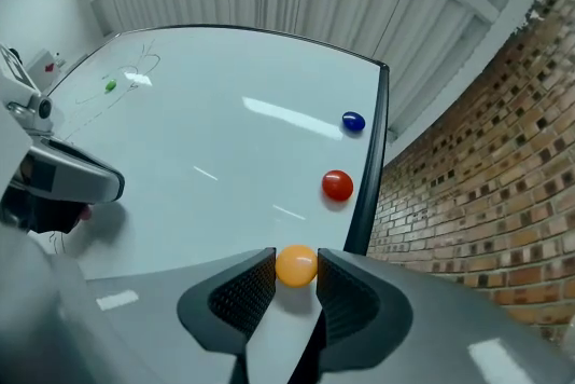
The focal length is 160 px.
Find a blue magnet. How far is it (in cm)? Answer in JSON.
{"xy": [353, 122], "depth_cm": 18.6}
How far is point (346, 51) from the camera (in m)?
0.31
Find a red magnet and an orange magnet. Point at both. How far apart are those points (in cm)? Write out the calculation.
Red magnet: pixel (337, 184), depth ≈ 14.2 cm
Orange magnet: pixel (296, 265), depth ≈ 11.0 cm
Difference in the image plane ≈ 6.8 cm
Depth difference = 14.2 - 11.0 = 3.2 cm
Distance = √(difference in the image plane² + depth difference²) = √(6.8² + 3.2²) = 7.5 cm
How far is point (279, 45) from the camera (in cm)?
29.0
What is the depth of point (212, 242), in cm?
11.8
